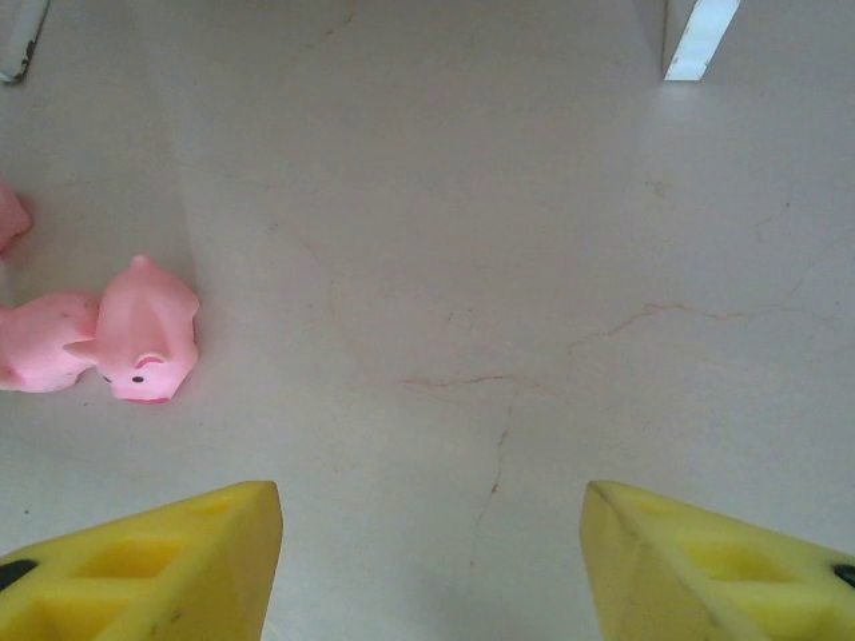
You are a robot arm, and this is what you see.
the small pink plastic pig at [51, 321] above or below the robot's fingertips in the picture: above
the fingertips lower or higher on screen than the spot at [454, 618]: higher
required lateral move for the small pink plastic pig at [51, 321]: left
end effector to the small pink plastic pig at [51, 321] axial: 8.8 cm
